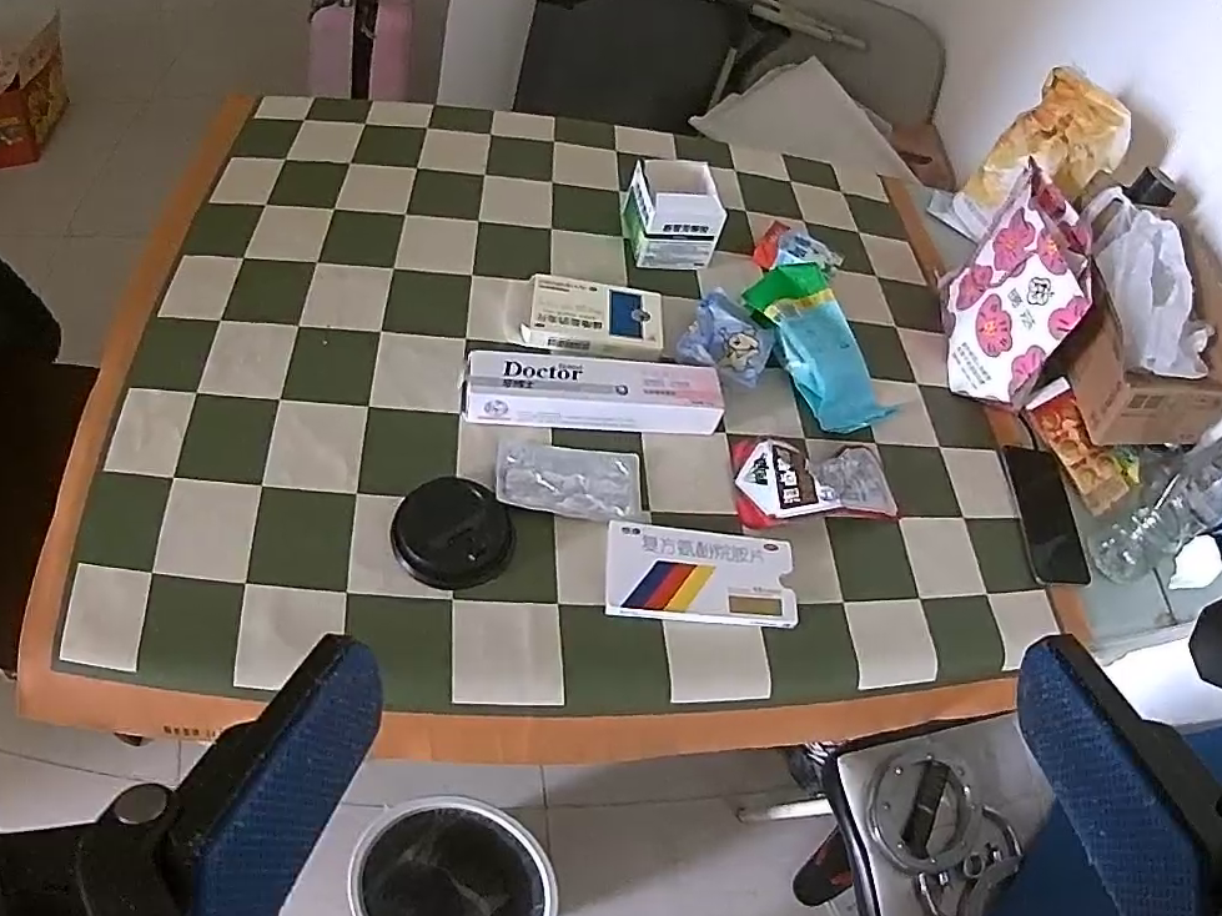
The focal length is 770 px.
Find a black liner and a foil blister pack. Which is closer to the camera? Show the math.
Black liner: pixel (453, 895), depth: about 84.5 cm
Foil blister pack: pixel (569, 481), depth: about 59.3 cm
Depths: 59.3 < 84.5
Closer: foil blister pack
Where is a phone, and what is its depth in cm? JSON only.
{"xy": [1046, 514], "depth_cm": 75.0}
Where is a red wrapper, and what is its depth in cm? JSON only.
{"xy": [809, 481], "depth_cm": 66.8}
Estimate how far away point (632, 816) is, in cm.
111.4
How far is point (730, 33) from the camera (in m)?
1.365
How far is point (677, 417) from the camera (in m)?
0.655
